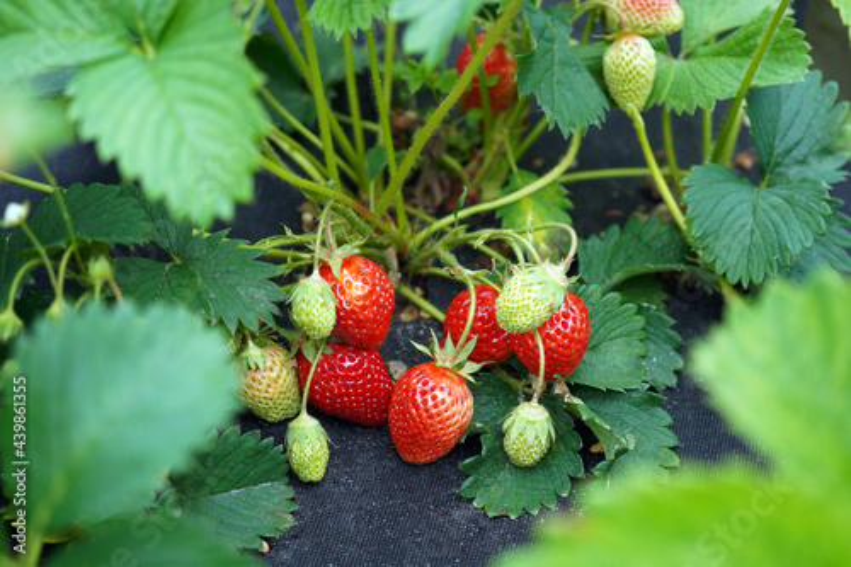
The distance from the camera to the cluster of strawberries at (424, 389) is 45.7cm.
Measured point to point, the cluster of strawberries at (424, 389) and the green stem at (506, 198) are 12.1cm apart.
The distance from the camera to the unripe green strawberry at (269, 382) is 46.9cm.
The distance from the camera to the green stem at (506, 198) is 54.1cm.
